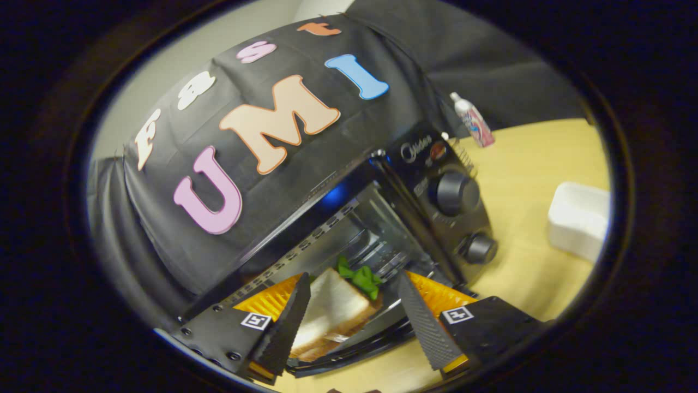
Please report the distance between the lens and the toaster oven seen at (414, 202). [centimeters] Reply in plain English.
The camera is separated from the toaster oven seen at (414, 202) by 11.8 cm.
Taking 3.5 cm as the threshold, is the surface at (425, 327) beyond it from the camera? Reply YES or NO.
YES.
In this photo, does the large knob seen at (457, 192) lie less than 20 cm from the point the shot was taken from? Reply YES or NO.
YES.
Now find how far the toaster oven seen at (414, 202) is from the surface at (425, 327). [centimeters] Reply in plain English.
Taking depth into account, the surface at (425, 327) and the toaster oven seen at (414, 202) are 9.1 cm apart.
